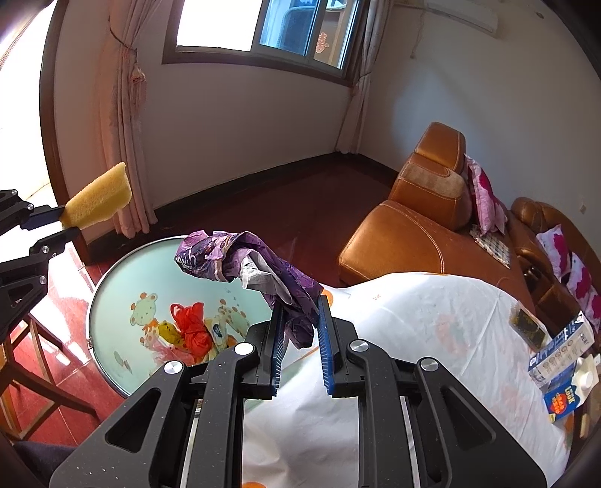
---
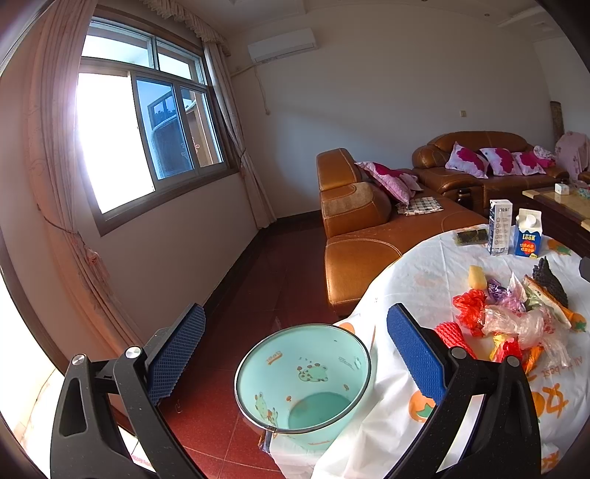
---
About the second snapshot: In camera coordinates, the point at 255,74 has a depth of 7 ft.
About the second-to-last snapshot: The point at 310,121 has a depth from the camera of 6 ft.
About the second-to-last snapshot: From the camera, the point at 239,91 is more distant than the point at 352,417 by 3 ft.
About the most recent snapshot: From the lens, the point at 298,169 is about 9 ft away.
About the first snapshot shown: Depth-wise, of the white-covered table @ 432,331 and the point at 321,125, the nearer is the white-covered table @ 432,331.
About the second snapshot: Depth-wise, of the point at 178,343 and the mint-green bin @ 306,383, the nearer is the point at 178,343.
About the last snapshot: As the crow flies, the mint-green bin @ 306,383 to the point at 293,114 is 9 ft.
